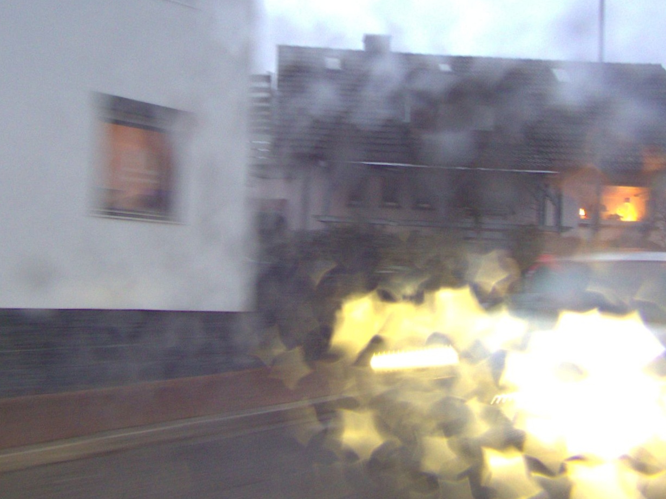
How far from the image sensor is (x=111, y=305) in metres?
5.60

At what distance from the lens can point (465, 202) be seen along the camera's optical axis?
1399 centimetres

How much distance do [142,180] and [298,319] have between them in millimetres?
2682

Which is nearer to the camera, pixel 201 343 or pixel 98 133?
pixel 98 133

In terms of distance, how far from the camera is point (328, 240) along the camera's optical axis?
12165mm

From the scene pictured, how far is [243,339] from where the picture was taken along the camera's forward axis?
21.7 ft

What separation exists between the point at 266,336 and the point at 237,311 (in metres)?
0.57

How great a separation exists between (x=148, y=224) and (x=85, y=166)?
2.93 ft

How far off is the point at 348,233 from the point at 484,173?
5.30 meters

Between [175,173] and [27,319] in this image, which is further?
[175,173]

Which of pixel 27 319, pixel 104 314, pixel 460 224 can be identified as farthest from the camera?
pixel 460 224

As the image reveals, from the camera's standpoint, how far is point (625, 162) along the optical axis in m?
17.7

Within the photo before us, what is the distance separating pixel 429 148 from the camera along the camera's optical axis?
16.6m

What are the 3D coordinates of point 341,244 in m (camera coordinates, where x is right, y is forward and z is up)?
(0.15, 11.95, 0.12)

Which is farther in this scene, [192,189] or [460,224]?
[460,224]

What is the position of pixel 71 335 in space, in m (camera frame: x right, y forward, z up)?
(-2.73, 5.33, -0.87)

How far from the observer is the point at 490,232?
52.4 feet

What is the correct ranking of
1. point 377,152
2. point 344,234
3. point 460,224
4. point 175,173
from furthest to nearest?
1. point 377,152
2. point 460,224
3. point 344,234
4. point 175,173

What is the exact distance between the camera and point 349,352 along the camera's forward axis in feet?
25.8

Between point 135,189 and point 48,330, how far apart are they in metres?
2.03

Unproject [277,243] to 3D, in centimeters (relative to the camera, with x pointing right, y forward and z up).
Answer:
(-148, 1384, 15)

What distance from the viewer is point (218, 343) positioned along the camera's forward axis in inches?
253

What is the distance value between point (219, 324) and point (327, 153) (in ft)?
34.4
